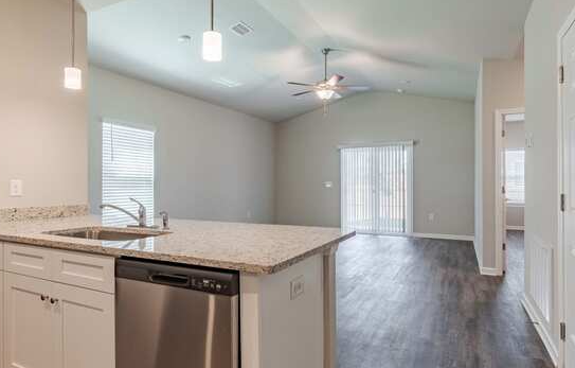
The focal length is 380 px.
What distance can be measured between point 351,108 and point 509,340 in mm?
6887

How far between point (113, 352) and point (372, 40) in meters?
4.69

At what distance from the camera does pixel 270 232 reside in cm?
208

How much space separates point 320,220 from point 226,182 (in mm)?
2708

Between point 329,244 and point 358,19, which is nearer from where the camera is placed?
point 329,244

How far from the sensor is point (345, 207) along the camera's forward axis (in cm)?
921

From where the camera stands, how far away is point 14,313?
2.02 meters

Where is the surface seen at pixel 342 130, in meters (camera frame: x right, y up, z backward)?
(1.32, 1.28, -9.20)

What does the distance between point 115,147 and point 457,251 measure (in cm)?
574

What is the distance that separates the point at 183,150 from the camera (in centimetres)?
683

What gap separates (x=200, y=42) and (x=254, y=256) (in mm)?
4159

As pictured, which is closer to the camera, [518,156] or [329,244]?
[329,244]

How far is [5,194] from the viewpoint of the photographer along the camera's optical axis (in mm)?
2632

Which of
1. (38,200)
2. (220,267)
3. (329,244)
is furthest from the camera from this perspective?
(38,200)

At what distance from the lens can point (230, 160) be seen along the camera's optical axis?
817 cm

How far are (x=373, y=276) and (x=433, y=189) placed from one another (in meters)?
4.18

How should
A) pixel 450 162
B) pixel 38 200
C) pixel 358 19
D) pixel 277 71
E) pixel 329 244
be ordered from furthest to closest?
pixel 450 162 → pixel 277 71 → pixel 358 19 → pixel 38 200 → pixel 329 244

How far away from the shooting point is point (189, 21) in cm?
435

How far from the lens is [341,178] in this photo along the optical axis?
9.21m

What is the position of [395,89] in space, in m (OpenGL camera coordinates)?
(2.29, 2.00, -8.14)

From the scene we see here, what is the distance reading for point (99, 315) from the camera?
1712mm

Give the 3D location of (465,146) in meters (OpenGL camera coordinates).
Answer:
(3.68, 0.77, -7.99)

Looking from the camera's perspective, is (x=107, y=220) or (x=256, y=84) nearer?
(x=107, y=220)
